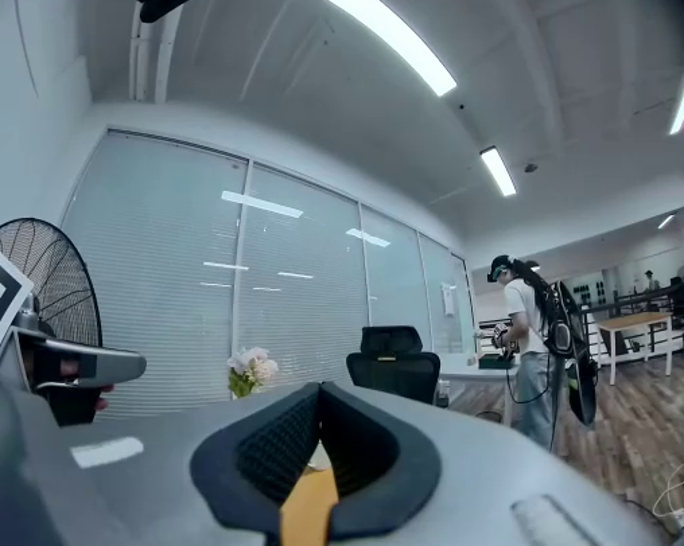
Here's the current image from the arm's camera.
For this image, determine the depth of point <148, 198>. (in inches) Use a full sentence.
The camera sees point <148, 198> at a depth of 34.2 inches.
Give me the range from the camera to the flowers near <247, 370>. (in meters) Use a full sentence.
The distance between the lens and the flowers near <247, 370> is 0.434 meters.
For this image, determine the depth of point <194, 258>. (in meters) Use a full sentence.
In camera coordinates, point <194, 258> has a depth of 0.995 meters.
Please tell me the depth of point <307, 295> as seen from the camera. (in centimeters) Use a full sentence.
Point <307, 295> lies at roughly 142.4 centimeters from the camera.
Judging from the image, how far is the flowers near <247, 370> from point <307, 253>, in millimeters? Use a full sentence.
Measured point to point, the flowers near <247, 370> and point <307, 253> are 1148 millimeters apart.
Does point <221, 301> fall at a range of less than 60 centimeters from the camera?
No
